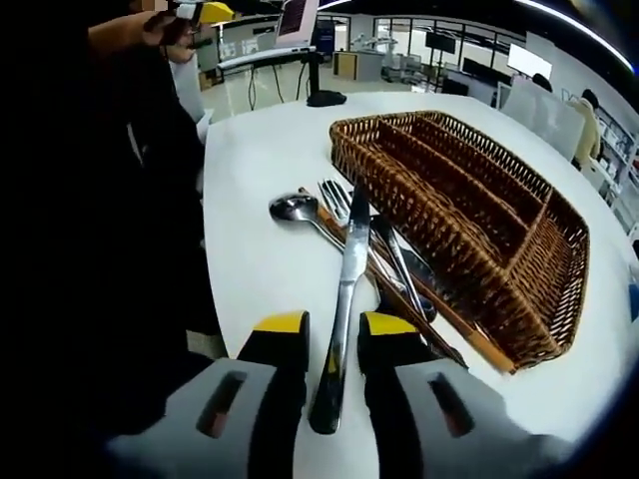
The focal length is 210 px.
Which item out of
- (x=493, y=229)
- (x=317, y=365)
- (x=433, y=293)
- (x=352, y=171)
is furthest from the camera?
(x=352, y=171)

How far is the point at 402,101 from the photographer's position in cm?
52.3

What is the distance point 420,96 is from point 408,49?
564.3 centimetres

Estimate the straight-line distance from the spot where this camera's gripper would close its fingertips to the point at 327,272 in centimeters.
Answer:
4.6

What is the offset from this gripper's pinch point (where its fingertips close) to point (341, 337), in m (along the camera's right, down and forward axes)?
(-0.004, 0.023, 0.000)

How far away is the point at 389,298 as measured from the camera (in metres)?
0.148

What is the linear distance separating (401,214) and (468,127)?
0.862 ft

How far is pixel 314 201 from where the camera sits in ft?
0.705

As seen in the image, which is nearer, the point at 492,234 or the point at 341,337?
the point at 341,337

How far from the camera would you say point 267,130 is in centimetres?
36.9

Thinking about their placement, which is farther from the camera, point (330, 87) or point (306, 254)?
point (330, 87)

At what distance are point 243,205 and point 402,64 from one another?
5.913 meters

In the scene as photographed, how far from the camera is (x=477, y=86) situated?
2751mm

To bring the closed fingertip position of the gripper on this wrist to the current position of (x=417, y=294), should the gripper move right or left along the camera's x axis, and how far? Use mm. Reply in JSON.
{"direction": "right", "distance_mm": 56}

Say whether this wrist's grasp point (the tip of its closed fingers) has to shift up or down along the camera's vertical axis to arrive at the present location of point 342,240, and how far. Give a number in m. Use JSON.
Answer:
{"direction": "up", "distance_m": 0.039}

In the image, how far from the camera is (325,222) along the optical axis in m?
0.200

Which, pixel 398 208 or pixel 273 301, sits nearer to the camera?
pixel 273 301

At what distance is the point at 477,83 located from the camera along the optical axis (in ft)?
8.908

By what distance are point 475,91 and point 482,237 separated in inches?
182.13

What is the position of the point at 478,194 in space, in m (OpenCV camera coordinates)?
(0.154, -0.030, 0.181)

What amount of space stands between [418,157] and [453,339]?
0.210 m

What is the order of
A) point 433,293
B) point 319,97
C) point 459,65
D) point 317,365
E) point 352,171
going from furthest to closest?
point 459,65 → point 319,97 → point 352,171 → point 433,293 → point 317,365

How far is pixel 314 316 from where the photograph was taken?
0.471 feet

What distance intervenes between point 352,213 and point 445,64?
5.536 metres

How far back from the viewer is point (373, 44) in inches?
149.84

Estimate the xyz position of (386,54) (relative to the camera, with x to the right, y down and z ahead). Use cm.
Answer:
(140.4, -427.2, 395.6)

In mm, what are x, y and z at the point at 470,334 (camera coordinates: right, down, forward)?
(106, 85, 117)
